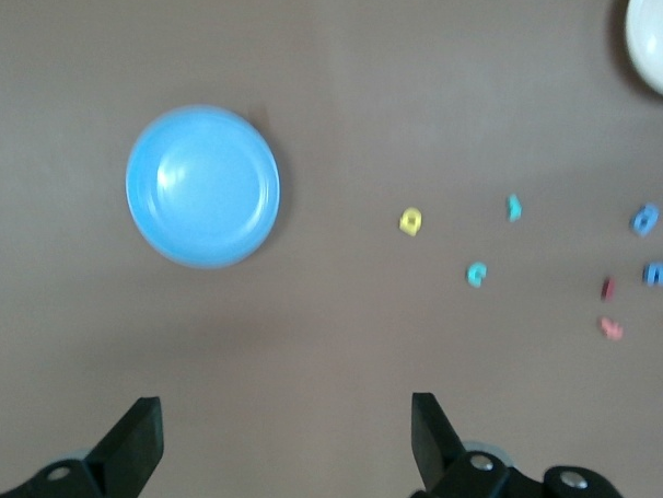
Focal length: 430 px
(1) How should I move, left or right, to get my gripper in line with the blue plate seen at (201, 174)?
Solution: The lateral correction needed for the blue plate seen at (201, 174) is to the left.
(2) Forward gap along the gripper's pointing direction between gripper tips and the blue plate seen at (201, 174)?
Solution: The forward offset of the blue plate seen at (201, 174) from the gripper's fingertips along the gripper's axis is 40.5 cm.
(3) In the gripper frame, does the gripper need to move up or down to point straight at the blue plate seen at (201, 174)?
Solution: In the gripper's own frame, pointing straight at the blue plate seen at (201, 174) requires the gripper to move up.
